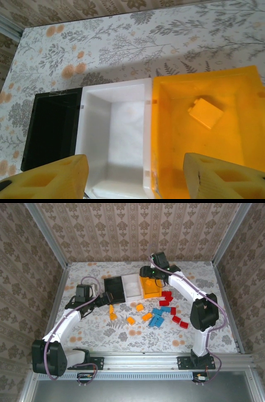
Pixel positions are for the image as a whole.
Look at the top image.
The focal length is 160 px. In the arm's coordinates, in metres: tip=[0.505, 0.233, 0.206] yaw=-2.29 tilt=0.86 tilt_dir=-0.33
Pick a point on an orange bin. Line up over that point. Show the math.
Orange bin: at (244, 137)
Where the gripper would land: (182, 157)
Error right in the picture ~ 0.085 m
Error up in the picture ~ 0.024 m
Picture right, in the arm's axes = (cos(yaw), sin(yaw)) = (cos(-2.29), sin(-2.29)) = (-0.659, -0.752)
Picture up, in the arm's axes = (-sin(yaw), cos(yaw)) = (0.752, -0.659)
Move = error right * picture right + error up * picture up = 0.085 * (-0.659, -0.752) + 0.024 * (0.752, -0.659) = (-0.038, -0.080) m
Goal = tip + move = (0.505, 0.233) + (-0.038, -0.080) = (0.467, 0.153) m
Distance to move = sqrt((-0.038)**2 + (-0.080)**2) = 0.089 m
Lined up already (within 0.02 m)? 0.089 >= 0.02, so no
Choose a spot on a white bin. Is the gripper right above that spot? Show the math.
White bin: at (120, 137)
Where the gripper would land: (182, 157)
Error right in the picture ~ -0.109 m
Error up in the picture ~ 0.038 m
Picture right, in the arm's axes = (cos(yaw), sin(yaw)) = (cos(-2.29), sin(-2.29)) = (-0.659, -0.752)
Picture up, in the arm's axes = (-sin(yaw), cos(yaw)) = (0.752, -0.659)
Move = error right * picture right + error up * picture up = -0.109 * (-0.659, -0.752) + 0.038 * (0.752, -0.659) = (0.100, 0.057) m
Goal = tip + move = (0.505, 0.233) + (0.100, 0.057) = (0.605, 0.290) m
Distance to move = sqrt(0.100**2 + 0.057**2) = 0.115 m
Lined up (within 0.02 m)? 0.115 >= 0.02, so no
